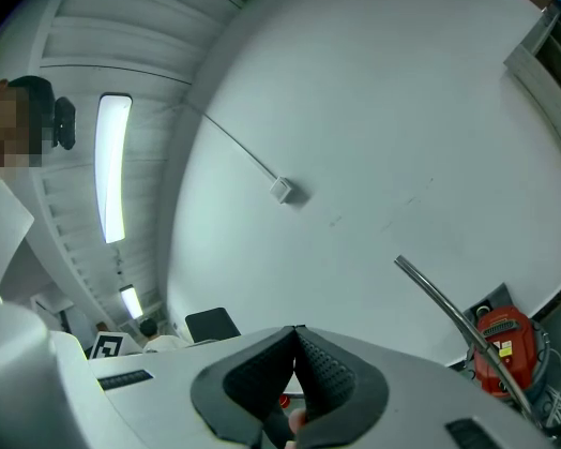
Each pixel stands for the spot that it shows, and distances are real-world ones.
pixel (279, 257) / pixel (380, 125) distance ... 75.2cm.
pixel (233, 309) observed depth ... 120.6cm.
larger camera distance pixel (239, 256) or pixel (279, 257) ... Pixel (239, 256).
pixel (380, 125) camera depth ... 49.5cm.
